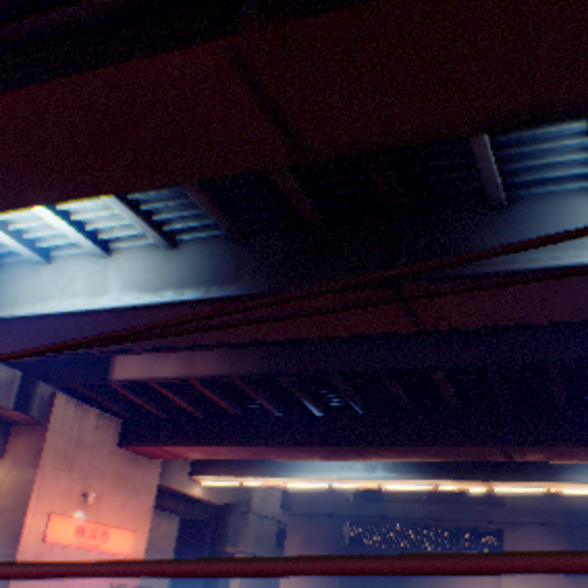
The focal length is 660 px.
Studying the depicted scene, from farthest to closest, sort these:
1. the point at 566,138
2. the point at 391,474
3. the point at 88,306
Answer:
the point at 391,474
the point at 88,306
the point at 566,138

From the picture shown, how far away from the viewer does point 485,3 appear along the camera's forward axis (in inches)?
278

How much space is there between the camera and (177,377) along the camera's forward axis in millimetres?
23875

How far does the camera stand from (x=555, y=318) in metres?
12.5

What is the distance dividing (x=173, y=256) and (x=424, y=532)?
3396 centimetres

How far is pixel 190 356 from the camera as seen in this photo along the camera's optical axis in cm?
2404

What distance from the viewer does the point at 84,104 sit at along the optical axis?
9.55 m

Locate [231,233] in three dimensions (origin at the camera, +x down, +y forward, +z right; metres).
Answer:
(-1.08, 14.15, -1.15)

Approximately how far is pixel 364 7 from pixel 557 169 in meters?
5.38

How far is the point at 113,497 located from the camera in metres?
27.5

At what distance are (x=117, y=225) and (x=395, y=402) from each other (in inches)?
463

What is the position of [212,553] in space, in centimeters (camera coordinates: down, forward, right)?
(1424, 3526, -442)

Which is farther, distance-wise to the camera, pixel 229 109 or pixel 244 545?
pixel 244 545

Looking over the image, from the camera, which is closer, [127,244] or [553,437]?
[127,244]

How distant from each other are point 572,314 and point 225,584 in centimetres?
2894

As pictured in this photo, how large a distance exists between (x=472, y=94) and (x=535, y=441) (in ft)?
50.0

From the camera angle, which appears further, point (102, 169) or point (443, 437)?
point (443, 437)

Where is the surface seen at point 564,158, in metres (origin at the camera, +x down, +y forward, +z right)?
(-2.13, 10.88, 4.40)

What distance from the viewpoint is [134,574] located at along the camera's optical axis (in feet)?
4.47

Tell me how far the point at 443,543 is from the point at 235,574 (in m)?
44.4

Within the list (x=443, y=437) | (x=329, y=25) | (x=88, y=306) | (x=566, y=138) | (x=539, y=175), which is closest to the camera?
(x=329, y=25)

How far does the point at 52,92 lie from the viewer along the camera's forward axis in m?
9.45

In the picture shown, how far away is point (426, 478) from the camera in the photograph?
2688 cm
